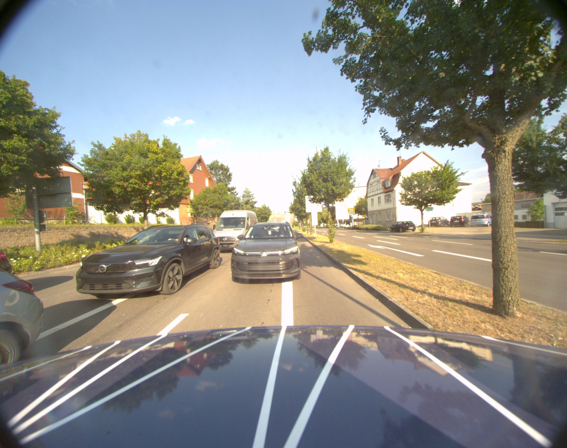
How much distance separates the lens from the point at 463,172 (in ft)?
63.2

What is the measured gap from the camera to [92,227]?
18543 mm

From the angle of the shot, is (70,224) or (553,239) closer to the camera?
(553,239)

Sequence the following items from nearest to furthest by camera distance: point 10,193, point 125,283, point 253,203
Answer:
point 125,283, point 10,193, point 253,203

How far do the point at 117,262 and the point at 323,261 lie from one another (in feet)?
22.9

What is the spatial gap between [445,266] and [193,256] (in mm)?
8358

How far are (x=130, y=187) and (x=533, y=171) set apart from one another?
24.7m

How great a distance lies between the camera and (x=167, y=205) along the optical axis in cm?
1786

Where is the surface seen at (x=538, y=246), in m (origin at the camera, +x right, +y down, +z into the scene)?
(13.84, 1.09, 10.86)

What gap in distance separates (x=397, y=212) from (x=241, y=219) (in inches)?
1151

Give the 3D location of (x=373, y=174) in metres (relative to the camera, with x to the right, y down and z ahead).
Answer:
(17.96, -10.47, 40.06)

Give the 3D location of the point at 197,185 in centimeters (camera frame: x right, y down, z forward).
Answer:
(-1573, -730, 3609)

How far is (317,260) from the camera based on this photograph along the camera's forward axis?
8.87 meters

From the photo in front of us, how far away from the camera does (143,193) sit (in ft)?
48.4

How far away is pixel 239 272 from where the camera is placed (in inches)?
187

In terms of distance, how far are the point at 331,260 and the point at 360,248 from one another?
4.90 m

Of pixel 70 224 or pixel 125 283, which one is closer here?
pixel 125 283

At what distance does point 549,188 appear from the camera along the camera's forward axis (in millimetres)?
11445

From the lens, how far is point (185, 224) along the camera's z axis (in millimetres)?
32903

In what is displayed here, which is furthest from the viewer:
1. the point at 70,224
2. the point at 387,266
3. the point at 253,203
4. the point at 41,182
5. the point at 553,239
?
the point at 253,203

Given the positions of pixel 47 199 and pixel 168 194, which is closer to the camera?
pixel 47 199

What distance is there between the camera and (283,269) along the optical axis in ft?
15.3

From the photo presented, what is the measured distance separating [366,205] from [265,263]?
164 ft
